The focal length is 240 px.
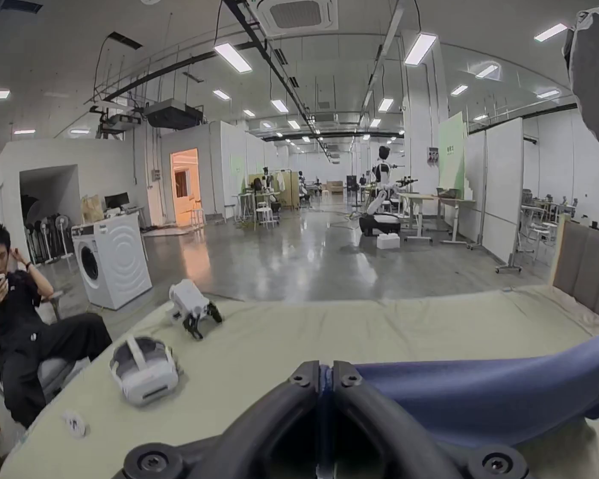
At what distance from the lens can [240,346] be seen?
0.693 m

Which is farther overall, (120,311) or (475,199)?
(475,199)

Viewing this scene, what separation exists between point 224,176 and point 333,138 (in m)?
3.320

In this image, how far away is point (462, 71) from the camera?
463.8cm

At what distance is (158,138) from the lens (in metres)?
6.368

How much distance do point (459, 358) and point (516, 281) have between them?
7.373ft

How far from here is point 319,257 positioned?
3.116 metres

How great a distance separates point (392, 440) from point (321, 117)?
8096 mm

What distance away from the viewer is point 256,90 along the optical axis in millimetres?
6467

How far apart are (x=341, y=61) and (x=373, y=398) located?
7657 mm

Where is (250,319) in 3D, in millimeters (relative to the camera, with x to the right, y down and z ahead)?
(-185, 292, 854)

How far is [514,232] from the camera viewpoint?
196.2cm

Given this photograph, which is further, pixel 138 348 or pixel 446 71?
pixel 446 71

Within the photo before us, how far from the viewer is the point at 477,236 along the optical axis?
297.1cm

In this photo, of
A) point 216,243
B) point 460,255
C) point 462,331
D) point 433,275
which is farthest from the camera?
point 216,243

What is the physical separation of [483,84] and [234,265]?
8283 mm

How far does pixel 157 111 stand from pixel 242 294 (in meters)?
5.752

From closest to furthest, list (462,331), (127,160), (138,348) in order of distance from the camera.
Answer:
1. (138,348)
2. (462,331)
3. (127,160)

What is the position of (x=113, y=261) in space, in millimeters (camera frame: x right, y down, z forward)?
(-1751, 163, 1850)

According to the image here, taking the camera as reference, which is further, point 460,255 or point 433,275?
point 460,255

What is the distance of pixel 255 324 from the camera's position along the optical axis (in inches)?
32.00

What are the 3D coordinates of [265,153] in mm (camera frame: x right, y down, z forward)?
(-1071, -2638, 7155)

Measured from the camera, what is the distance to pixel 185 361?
0.619 metres
